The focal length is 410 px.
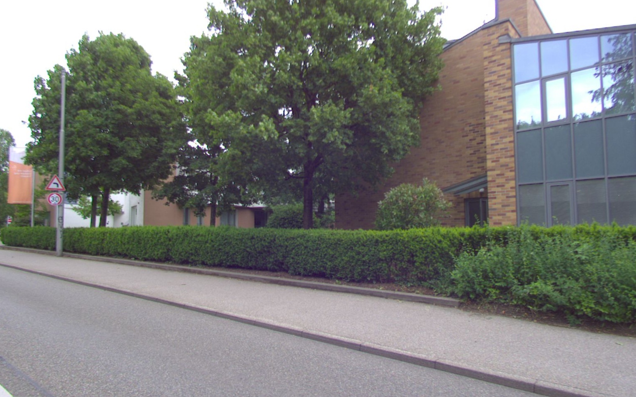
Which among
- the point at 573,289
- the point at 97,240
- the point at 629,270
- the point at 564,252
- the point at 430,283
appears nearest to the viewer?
the point at 629,270

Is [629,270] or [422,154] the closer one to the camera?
[629,270]

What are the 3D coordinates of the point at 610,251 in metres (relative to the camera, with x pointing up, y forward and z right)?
(-0.82, 6.80, 4.62)

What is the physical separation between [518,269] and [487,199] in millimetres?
7944

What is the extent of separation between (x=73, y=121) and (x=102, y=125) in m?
1.59

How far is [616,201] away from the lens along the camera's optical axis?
1107 cm

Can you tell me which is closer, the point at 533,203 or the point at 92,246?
the point at 533,203

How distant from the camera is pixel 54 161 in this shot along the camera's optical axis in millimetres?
20510

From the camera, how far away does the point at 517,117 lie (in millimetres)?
12675

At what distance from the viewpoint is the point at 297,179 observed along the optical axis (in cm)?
1449

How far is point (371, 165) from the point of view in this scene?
13195 millimetres

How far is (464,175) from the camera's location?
15228mm

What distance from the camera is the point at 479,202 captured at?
14966 mm

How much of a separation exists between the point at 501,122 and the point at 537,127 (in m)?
0.96

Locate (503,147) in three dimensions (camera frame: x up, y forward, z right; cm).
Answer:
(146, 1269, 550)

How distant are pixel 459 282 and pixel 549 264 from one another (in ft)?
6.17

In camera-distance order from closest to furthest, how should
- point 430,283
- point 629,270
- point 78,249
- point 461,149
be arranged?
point 629,270 → point 430,283 → point 461,149 → point 78,249

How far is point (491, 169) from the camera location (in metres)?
14.7

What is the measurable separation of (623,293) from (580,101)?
754 centimetres

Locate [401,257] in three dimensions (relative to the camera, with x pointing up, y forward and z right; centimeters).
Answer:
(-121, 884, 176)

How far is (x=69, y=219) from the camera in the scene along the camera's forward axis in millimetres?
39728

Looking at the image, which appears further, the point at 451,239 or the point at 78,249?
the point at 78,249

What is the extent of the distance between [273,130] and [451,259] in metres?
5.38
